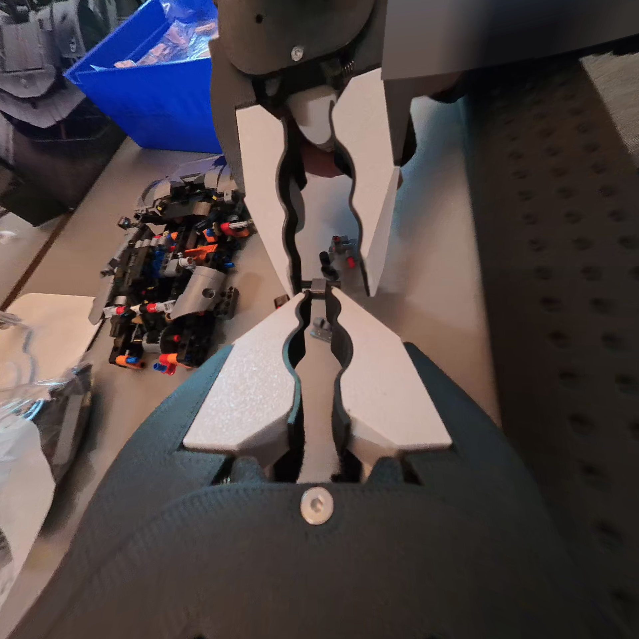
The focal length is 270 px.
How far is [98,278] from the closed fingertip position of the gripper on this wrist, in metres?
0.309

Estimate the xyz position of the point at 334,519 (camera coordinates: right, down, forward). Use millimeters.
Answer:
(3, 35, 47)

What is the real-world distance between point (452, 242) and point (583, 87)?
0.168m

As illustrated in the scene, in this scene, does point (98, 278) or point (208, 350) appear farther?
point (98, 278)

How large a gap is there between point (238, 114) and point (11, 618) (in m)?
0.350

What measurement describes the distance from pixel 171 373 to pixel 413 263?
0.211 metres

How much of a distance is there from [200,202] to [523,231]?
0.265 meters

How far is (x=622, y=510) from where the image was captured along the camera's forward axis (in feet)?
0.372

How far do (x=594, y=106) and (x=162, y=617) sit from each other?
357 millimetres

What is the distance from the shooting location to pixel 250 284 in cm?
25.0

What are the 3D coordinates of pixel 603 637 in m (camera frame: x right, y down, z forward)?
(0.041, 0.046, 0.039)

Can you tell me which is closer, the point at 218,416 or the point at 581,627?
the point at 581,627

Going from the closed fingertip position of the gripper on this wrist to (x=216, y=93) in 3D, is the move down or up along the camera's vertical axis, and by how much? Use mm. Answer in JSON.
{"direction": "up", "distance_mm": 99}

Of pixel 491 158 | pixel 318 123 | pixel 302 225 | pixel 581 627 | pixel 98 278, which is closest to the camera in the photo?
pixel 581 627

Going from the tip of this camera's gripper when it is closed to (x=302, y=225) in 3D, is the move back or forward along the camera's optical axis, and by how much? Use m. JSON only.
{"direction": "forward", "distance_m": 0.037}

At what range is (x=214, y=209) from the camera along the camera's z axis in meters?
0.253

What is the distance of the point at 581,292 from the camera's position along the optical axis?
15.3cm

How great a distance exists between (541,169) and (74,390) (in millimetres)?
393

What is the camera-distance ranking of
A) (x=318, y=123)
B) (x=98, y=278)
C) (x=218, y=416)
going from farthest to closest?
(x=98, y=278) → (x=318, y=123) → (x=218, y=416)

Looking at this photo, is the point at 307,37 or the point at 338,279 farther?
the point at 338,279

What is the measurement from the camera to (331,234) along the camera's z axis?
0.819 ft

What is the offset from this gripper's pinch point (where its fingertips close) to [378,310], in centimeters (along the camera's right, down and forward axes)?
(4.5, 0.9, 5.3)

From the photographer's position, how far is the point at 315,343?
0.208m

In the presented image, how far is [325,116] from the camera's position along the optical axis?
148mm

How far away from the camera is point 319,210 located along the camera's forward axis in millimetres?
267

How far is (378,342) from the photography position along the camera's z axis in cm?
9.5

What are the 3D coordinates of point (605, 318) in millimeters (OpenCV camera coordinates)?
(155, -1, 145)
